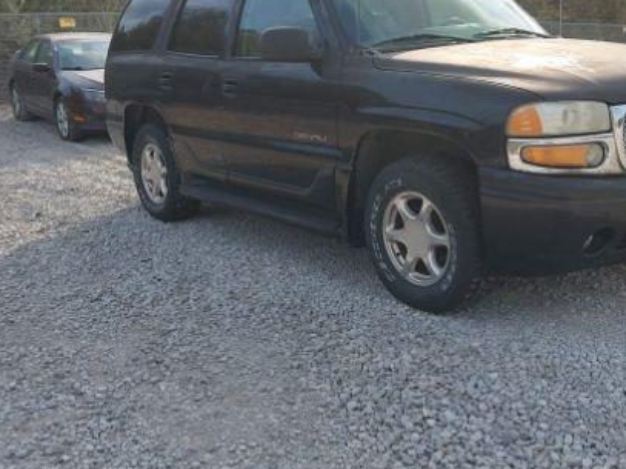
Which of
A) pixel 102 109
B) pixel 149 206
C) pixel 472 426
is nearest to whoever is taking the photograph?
pixel 472 426

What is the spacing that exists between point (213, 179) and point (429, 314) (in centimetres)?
225

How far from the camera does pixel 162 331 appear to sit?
4.31 m

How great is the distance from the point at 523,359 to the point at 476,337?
31cm

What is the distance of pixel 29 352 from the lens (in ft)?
13.6

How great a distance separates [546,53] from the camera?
4216mm

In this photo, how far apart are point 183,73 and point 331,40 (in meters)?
1.62

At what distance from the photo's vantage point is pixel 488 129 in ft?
12.1

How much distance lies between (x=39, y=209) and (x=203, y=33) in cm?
259

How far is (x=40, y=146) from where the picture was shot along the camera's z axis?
11154 mm

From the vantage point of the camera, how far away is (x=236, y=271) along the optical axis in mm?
5186

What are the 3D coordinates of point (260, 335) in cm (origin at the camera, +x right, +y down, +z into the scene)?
(-26, 51, 417)

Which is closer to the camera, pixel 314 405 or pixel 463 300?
pixel 314 405

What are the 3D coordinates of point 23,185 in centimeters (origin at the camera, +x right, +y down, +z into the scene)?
(-295, -51, 843)

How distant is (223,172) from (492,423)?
3.05 meters

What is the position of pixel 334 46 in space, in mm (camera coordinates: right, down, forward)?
(121, -1055, 4517)

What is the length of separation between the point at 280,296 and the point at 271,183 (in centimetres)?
84

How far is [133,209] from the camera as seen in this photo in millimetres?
7116

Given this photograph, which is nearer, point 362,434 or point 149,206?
point 362,434

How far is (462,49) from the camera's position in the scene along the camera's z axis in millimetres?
4330

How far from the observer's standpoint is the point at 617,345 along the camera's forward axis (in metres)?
3.72

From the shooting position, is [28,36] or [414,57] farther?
[28,36]

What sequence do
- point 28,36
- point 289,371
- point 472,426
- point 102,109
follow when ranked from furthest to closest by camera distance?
point 28,36, point 102,109, point 289,371, point 472,426
